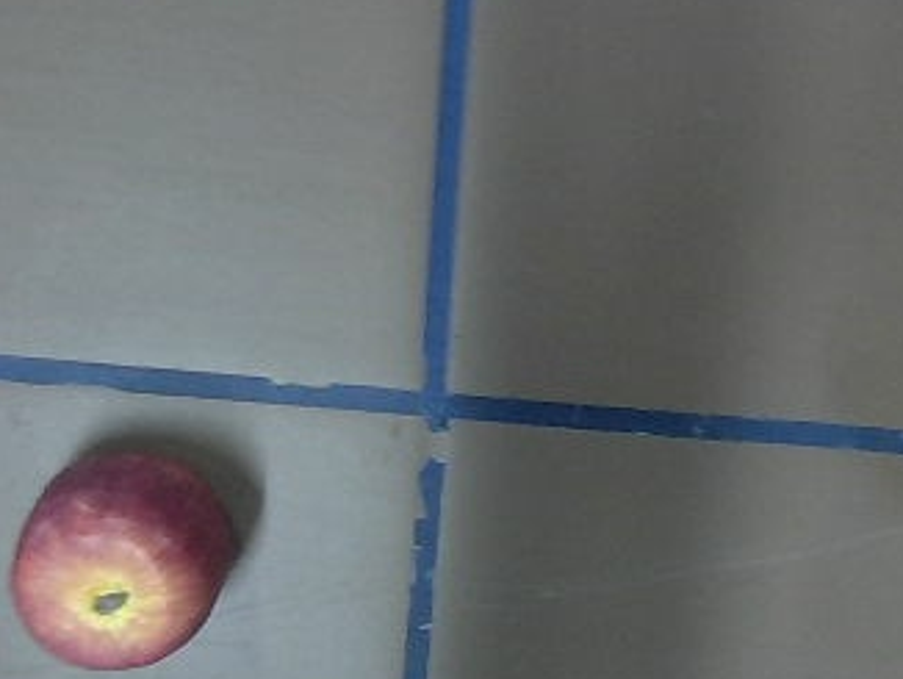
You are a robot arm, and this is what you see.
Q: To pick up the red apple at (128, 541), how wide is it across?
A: 70 mm.
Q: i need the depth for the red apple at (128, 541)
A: 441 mm.
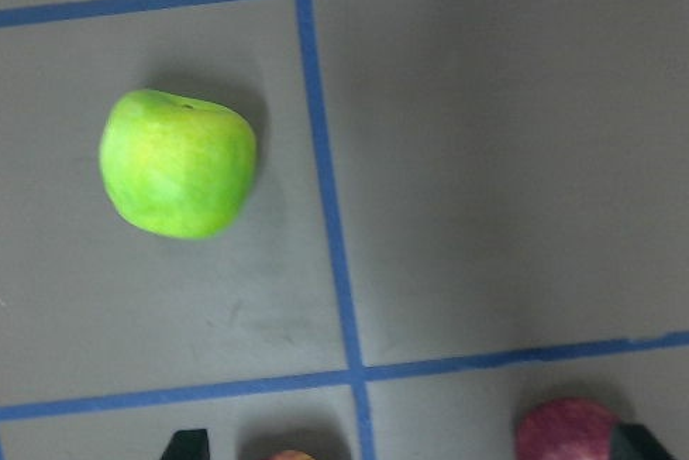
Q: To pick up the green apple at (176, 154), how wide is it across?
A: 79 mm.
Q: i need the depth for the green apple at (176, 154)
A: 324 mm.
